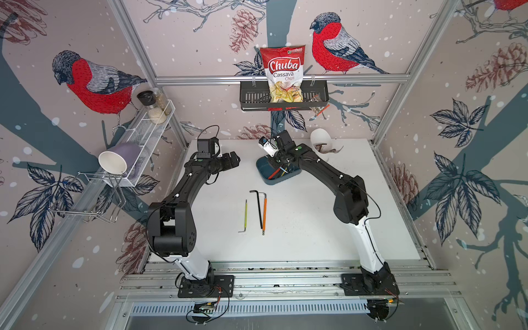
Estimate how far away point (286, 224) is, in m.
0.91
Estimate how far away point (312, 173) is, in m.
0.68
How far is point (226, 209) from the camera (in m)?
0.96
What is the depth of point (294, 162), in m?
0.71
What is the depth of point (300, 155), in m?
0.70
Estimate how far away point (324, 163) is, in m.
0.66
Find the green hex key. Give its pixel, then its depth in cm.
(246, 205), 96.6 cm
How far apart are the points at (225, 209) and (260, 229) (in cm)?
19.4
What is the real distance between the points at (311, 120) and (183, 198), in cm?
89.1
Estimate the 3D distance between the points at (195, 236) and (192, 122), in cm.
81.9
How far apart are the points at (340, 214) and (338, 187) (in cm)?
9.0
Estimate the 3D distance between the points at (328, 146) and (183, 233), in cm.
82.3
